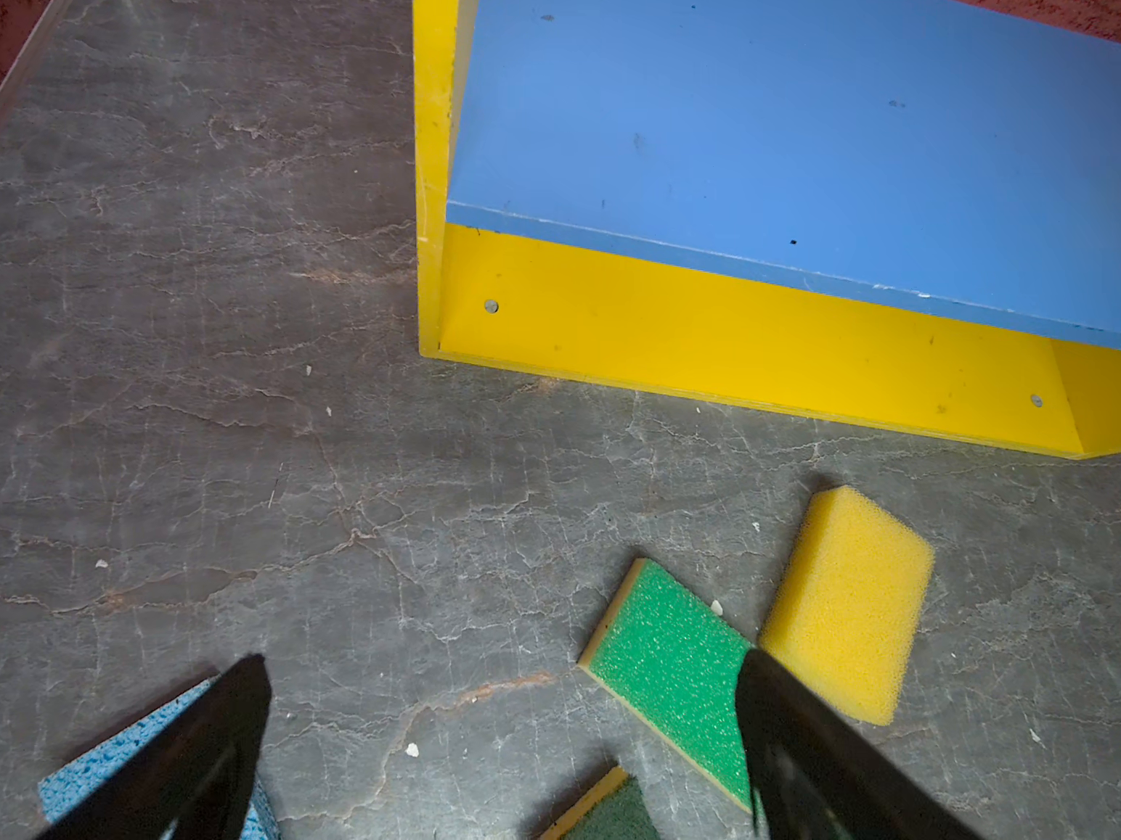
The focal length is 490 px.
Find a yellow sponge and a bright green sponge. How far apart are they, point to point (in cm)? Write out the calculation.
Yellow sponge: at (844, 617), depth ≈ 28.6 cm
Bright green sponge: at (664, 653), depth ≈ 26.9 cm
Gap in the image plane ≈ 11.1 cm
Depth gap = 28.6 − 26.9 = 1.7 cm
Straight-line distance = √(gap in the image plane² + depth gap²) = √(11.1² + 1.7²) = 11.2 cm
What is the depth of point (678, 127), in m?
0.22
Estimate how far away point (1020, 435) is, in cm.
36.3
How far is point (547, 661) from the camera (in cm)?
27.8
